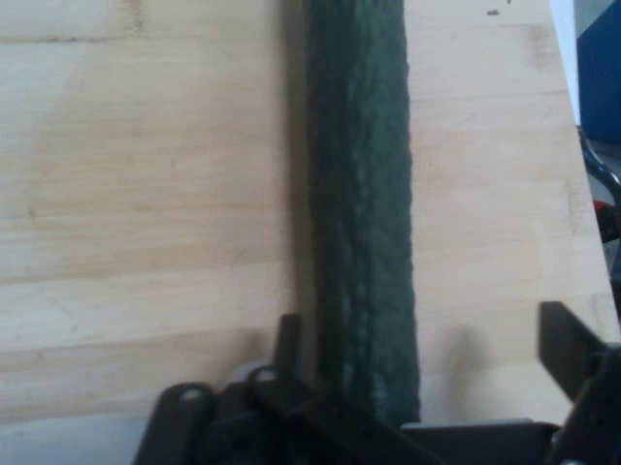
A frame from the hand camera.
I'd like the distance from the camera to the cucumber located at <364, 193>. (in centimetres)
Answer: Estimated at 18.9 centimetres.
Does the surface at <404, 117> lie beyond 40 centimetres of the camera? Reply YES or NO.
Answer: NO
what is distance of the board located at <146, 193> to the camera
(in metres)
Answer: The depth is 0.219 metres.
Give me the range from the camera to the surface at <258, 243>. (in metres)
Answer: I'd estimate 0.220 metres.
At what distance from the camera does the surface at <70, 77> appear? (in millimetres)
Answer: It's 225 millimetres away.
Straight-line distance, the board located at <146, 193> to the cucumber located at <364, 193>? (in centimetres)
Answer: Best guess: 8.4 centimetres.
